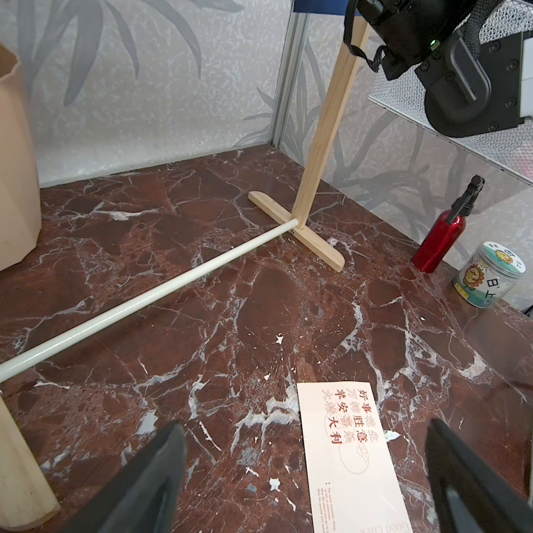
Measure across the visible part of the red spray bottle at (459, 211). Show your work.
Actual size ~ 18.7 cm
Edge pixels: (418, 269), (483, 178)
Size in the image = sqrt((483 - 418)**2 + (269 - 178)**2) = 112 px
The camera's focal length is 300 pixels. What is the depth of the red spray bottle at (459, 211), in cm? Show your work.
Depth = focal length * actual size / size in the image = 300 * 18.7 / 112 = 50.1 cm
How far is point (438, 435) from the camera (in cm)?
8.6
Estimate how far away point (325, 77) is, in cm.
70.6
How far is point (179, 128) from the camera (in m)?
0.610
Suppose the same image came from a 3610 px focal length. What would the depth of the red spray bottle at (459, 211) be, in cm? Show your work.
Depth = focal length * actual size / size in the image = 3610 * 18.7 / 112 = 602.7 cm
